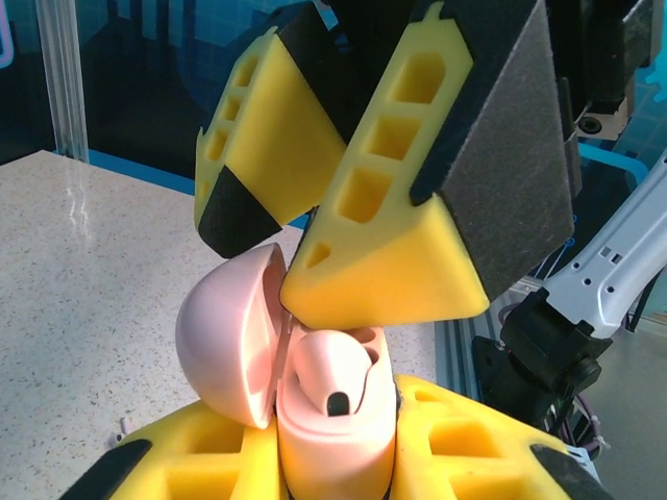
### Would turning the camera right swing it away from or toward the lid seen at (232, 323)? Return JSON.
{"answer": "away from"}

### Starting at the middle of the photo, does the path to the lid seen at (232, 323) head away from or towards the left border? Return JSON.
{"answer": "towards"}

